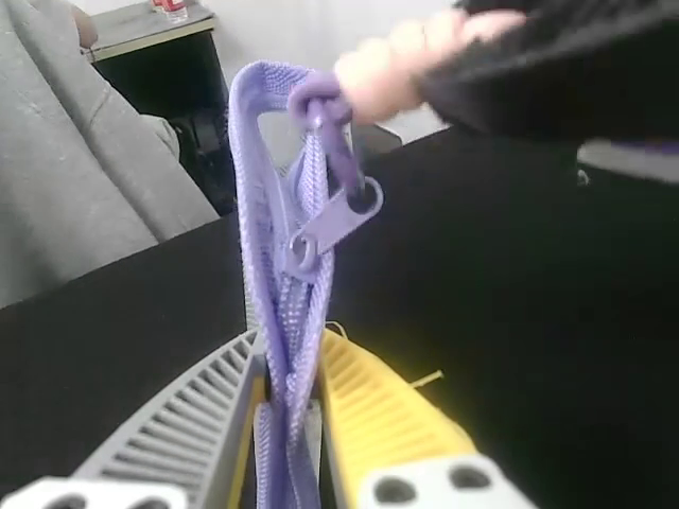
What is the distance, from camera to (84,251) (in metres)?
0.523

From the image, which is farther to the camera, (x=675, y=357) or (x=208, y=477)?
(x=675, y=357)

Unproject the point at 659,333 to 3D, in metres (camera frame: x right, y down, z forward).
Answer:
(0.213, 0.051, 0.320)

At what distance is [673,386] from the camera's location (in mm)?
288

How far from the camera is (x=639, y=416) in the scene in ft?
0.920

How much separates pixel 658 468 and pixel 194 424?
0.265 meters

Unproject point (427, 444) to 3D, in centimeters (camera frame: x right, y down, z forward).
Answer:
(1.6, 3.4, 8.8)

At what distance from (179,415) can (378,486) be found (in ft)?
0.142

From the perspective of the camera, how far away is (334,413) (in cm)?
9.7

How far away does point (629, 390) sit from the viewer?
29.5 cm

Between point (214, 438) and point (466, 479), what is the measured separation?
4.6 cm

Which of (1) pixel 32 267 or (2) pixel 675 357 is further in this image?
(1) pixel 32 267

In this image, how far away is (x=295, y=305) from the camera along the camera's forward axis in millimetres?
123

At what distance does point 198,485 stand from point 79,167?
50.8 centimetres

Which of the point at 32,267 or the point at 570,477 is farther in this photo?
the point at 32,267

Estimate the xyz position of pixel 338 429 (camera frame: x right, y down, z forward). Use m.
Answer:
(0.000, 0.033, 0.093)

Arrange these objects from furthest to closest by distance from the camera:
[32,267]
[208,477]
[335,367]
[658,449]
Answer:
1. [32,267]
2. [658,449]
3. [335,367]
4. [208,477]

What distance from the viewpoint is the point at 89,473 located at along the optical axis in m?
0.077

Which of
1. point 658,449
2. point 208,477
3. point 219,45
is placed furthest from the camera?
point 219,45

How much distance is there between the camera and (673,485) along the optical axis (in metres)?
0.242

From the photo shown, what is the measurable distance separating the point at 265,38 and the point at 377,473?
1764mm

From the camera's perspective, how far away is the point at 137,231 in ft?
1.767

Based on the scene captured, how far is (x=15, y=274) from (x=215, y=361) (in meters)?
0.510
